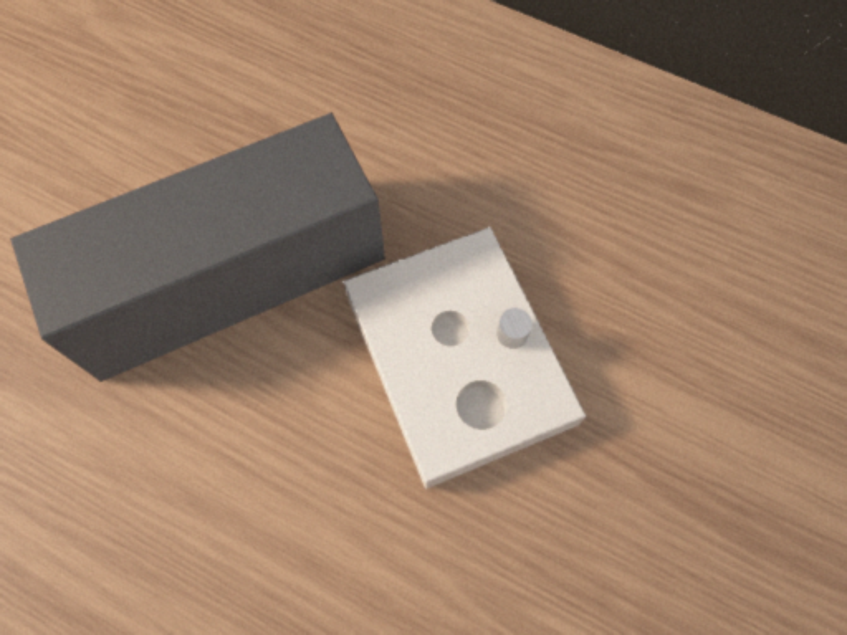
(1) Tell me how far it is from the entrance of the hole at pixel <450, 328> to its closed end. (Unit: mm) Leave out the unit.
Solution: 7
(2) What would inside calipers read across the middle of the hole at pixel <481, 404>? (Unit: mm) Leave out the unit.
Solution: 18
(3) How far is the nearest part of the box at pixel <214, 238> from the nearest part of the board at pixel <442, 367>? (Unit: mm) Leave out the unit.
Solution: 7
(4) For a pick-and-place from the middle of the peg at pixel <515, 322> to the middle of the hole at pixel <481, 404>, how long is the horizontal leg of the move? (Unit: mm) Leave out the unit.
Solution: 29
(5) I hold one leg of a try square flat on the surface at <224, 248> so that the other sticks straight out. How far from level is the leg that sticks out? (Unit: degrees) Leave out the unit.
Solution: 89
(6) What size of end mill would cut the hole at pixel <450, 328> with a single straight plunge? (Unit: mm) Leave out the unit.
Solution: 14
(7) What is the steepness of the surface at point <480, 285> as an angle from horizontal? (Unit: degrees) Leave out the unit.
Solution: 0
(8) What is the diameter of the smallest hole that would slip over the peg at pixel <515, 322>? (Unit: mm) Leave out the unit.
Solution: 12
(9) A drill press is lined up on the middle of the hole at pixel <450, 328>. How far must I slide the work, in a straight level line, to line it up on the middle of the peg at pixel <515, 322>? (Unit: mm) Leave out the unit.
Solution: 23
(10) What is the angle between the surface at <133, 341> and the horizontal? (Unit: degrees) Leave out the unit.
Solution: 90
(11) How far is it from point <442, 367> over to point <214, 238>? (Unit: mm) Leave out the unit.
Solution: 91
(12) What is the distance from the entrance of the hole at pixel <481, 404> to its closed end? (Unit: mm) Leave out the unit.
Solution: 9
